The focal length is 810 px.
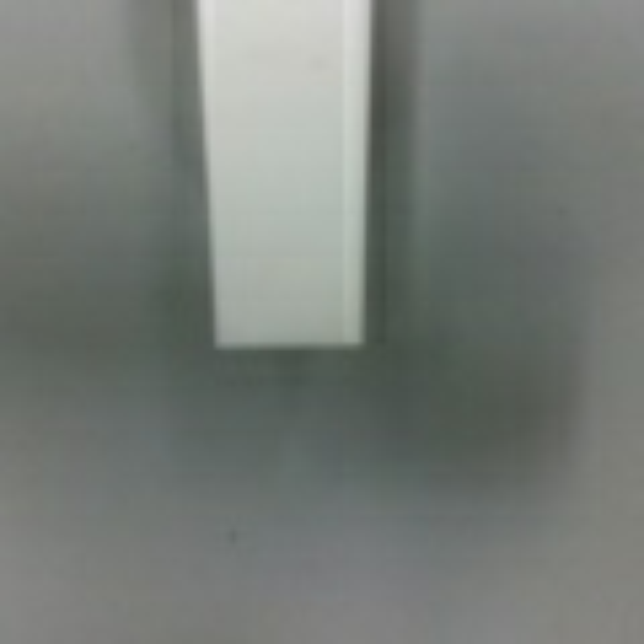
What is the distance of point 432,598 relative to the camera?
171mm

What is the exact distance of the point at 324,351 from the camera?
0.151 m

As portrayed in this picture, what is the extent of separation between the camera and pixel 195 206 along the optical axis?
0.461 feet

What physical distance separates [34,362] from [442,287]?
7.6 cm

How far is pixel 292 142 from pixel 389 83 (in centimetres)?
4.6

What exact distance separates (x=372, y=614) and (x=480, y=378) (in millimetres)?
57

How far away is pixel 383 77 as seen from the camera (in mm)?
135

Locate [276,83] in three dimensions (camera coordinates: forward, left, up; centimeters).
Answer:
(9.4, 0.8, 3.0)

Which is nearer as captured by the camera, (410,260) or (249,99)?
(249,99)

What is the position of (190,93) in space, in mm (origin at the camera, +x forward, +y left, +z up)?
(134, 26, 42)

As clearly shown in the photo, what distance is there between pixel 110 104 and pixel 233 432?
0.062m

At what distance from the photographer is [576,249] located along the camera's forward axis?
14.6 cm

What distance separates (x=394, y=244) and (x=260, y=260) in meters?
0.048

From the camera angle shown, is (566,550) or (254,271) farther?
(566,550)

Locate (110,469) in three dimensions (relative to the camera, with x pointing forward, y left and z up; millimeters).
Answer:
(158, 46, -24)

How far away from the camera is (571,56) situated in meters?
0.135

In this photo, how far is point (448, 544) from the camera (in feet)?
0.548

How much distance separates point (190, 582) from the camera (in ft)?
0.550

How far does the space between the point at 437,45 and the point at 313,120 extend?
0.158 ft

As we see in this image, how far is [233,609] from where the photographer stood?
170mm

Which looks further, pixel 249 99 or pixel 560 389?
pixel 560 389
